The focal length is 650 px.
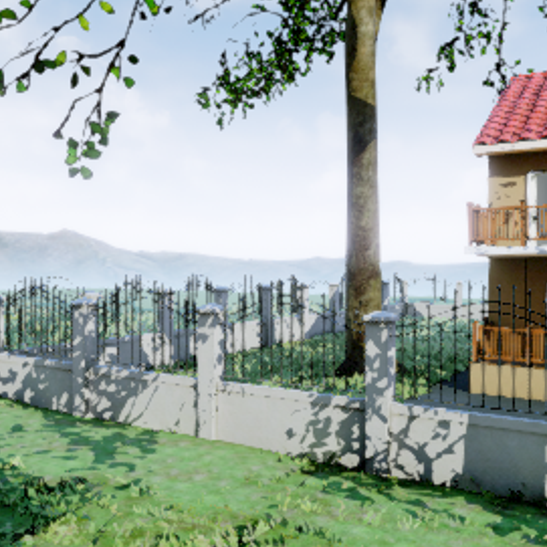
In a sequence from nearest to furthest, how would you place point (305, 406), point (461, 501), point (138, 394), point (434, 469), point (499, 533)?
1. point (499, 533)
2. point (461, 501)
3. point (434, 469)
4. point (305, 406)
5. point (138, 394)

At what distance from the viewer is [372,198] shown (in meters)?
18.9

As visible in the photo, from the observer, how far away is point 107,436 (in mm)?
11233

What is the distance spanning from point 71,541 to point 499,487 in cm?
575

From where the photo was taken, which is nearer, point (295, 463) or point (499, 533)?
point (499, 533)

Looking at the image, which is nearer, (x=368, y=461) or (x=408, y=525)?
(x=408, y=525)

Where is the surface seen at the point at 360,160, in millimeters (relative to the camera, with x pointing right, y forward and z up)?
(2390, 18735, 3247)

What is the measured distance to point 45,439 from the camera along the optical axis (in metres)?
11.0

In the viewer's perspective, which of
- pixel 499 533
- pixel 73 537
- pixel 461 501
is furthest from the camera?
pixel 461 501

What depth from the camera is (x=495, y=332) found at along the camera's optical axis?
17.3 metres

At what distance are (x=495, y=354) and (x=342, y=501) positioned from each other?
10284 mm

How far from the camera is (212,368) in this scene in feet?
37.6

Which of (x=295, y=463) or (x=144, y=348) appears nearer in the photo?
(x=295, y=463)

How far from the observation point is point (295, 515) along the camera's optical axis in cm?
787

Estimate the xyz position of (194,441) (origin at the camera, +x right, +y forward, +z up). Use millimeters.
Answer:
(-1422, 11212, -2913)

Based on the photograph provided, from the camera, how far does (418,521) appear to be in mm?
7860

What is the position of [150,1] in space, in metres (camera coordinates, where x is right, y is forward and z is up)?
(-1.37, 6.93, 2.98)

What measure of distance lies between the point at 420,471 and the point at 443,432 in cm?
69

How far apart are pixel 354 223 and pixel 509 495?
10.9 meters

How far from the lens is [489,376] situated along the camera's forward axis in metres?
17.3

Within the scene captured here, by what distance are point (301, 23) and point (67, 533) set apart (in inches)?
915

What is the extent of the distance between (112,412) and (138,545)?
6.28 meters

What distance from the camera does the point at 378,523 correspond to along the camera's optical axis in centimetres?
768
